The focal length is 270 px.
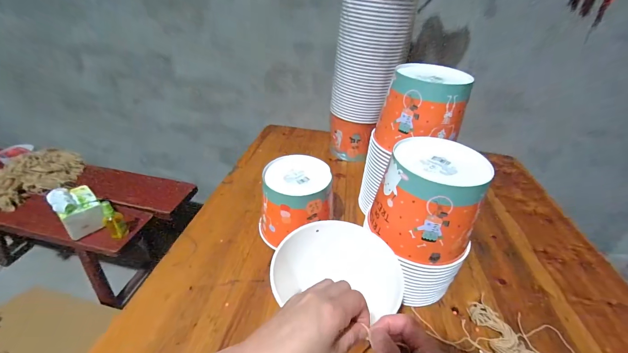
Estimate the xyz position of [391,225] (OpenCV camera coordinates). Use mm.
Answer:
(113, 71, 387)

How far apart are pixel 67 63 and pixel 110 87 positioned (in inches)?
6.53

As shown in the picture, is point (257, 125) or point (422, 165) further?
point (257, 125)

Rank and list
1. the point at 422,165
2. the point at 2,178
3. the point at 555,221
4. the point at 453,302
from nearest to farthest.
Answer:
the point at 422,165 → the point at 453,302 → the point at 555,221 → the point at 2,178

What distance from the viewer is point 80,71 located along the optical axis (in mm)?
1052

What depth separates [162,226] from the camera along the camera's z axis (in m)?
0.919

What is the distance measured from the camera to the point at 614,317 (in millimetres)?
447

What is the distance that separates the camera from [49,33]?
1008mm

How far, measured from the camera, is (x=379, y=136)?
0.519 m

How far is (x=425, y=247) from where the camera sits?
1.222 ft

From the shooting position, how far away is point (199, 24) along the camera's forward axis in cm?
85.7

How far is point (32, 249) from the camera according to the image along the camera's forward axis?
4.312ft

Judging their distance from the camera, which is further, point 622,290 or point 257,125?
point 257,125

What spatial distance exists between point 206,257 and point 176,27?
78.2 centimetres

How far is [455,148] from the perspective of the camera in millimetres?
407

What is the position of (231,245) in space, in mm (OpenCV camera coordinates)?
(-165, 137, 533)

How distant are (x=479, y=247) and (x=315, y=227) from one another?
1.239 ft

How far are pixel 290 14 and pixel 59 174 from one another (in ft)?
3.302

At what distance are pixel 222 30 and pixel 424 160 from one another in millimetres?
798

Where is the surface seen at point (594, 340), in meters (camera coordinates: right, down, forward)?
(0.435, 0.254, 0.412)

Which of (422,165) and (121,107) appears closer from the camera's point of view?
(422,165)

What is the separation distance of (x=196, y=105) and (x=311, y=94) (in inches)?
18.58

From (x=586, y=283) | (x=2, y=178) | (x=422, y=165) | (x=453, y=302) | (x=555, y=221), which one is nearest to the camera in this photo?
(x=422, y=165)
